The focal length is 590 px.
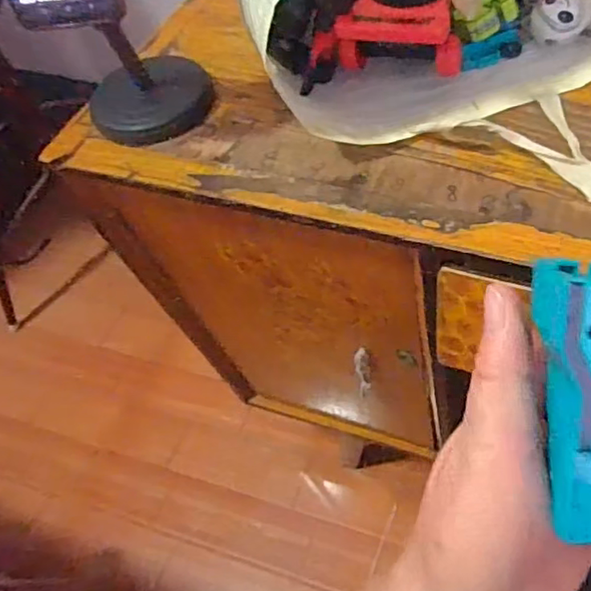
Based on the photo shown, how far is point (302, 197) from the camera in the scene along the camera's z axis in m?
0.518

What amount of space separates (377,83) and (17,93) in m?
1.073

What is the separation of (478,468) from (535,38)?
521 millimetres

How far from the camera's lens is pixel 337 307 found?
0.664m

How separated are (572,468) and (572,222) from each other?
323 millimetres

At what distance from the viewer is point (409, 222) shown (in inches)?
18.58

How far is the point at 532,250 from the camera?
16.92 inches

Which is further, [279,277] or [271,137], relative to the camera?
[279,277]

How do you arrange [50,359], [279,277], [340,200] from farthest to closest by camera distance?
[50,359] → [279,277] → [340,200]

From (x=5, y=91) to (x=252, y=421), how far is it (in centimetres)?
85.0

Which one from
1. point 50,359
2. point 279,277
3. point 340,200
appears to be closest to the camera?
point 340,200

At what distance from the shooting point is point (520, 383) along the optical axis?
17.9 cm

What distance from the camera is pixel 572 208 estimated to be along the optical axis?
1.457ft

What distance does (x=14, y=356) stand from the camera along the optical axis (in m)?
1.660

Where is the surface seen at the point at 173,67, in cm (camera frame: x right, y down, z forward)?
(-11.4, -23.2, 62.7)

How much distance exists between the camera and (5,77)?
1367mm

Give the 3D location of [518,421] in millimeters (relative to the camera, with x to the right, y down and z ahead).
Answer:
(71, 39, 179)

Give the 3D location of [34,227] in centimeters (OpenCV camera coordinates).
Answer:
(-58.5, -17.2, 158.6)

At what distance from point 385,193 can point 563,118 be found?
0.178 meters

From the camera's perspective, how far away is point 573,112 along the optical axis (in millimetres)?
490

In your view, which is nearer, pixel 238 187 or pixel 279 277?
pixel 238 187

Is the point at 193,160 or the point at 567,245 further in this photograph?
the point at 193,160

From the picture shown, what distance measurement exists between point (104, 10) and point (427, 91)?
272 millimetres
